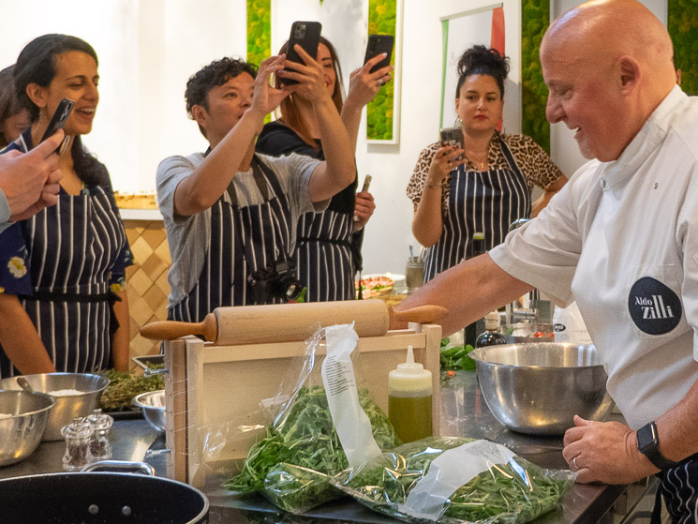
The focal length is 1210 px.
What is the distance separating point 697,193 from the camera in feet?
5.99

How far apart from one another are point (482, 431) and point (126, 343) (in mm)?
1495

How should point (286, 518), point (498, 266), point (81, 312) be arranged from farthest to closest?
point (81, 312) → point (498, 266) → point (286, 518)

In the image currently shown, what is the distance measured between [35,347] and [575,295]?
1.34 m

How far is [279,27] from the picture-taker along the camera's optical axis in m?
7.24

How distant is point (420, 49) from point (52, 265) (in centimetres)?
418

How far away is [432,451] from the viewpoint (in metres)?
1.74

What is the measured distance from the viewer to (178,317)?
3.57 m

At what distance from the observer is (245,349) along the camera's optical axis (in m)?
1.79

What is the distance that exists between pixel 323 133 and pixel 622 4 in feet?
5.77

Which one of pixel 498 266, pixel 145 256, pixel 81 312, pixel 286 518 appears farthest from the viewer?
pixel 145 256

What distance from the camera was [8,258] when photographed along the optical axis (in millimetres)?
2990

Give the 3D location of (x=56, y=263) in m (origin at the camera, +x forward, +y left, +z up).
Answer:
(3.18, 0.78, 0.00)

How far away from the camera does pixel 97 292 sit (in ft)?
10.7

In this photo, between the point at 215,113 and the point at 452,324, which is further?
the point at 215,113

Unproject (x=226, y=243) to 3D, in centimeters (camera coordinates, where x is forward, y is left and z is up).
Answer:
(355, 36, 6)

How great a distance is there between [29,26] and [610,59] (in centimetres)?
637

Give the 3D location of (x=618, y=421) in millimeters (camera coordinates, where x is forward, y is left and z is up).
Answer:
(2183, -483, -285)

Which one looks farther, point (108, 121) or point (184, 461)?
point (108, 121)

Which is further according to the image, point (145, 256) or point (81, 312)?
point (145, 256)

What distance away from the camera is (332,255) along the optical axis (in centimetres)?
434

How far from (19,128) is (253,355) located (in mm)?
1892

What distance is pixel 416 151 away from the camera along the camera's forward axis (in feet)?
23.2
